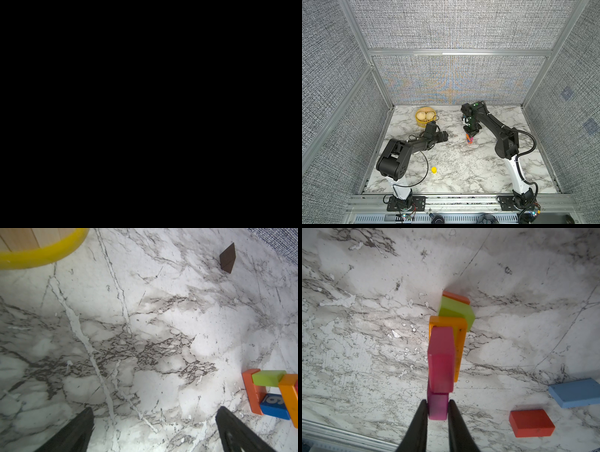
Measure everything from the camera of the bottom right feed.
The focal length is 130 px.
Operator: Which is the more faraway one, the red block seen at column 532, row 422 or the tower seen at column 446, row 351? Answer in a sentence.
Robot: It would be the red block.
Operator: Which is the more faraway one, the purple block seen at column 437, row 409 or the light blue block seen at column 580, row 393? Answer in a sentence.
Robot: It would be the light blue block.
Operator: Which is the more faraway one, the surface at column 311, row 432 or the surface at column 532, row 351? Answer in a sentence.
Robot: It would be the surface at column 311, row 432.
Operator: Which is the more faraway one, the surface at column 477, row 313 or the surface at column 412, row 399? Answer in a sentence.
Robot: It would be the surface at column 412, row 399.
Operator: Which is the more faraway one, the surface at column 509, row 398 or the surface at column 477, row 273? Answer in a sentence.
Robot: It would be the surface at column 509, row 398.
